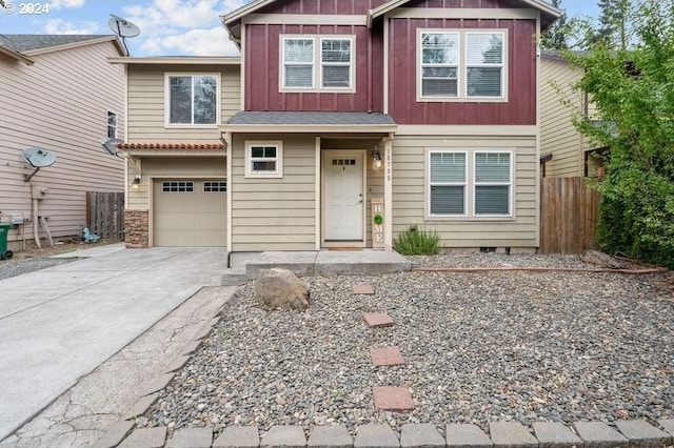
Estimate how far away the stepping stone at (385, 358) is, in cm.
297.1
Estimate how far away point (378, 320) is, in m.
3.707
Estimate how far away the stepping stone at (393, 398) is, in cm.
241.6
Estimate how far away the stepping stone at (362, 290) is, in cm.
478.5
